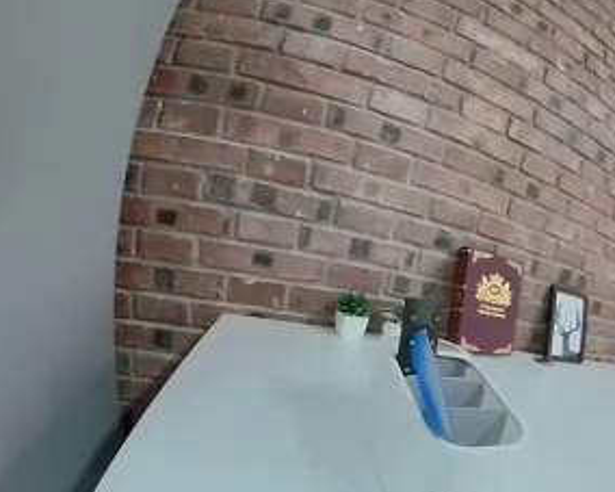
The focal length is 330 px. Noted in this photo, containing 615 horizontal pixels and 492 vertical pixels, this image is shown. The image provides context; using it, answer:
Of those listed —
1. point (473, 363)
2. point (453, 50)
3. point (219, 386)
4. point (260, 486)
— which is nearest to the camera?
point (260, 486)

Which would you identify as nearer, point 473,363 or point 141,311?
point 473,363

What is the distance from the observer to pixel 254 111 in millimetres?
656

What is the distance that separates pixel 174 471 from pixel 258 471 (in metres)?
0.067

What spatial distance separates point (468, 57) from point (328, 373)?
71.2 cm

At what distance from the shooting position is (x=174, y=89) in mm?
650

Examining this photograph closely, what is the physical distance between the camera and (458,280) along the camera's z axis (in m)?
0.642

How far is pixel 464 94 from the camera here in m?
0.660

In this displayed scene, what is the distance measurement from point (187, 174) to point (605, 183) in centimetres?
101.5

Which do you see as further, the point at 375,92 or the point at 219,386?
the point at 375,92

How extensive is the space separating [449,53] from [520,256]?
1.642 feet

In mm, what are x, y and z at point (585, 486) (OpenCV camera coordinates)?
(268, 241, 187)

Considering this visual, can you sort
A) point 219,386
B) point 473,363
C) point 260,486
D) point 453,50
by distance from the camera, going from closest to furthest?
point 260,486 < point 473,363 < point 219,386 < point 453,50

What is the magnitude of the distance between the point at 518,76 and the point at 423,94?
0.255m

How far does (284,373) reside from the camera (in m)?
0.435

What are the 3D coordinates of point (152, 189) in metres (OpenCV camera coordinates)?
(-0.292, -0.111, 0.661)

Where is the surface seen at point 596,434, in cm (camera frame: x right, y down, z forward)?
(40.0, 26.0, 28.7)

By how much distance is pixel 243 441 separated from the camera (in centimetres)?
28.0

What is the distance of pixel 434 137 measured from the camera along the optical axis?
66.5 centimetres

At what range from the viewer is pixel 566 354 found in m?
0.638

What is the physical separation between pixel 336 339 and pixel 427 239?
0.946ft

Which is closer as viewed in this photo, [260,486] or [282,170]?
[260,486]

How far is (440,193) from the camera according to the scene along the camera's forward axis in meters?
0.672
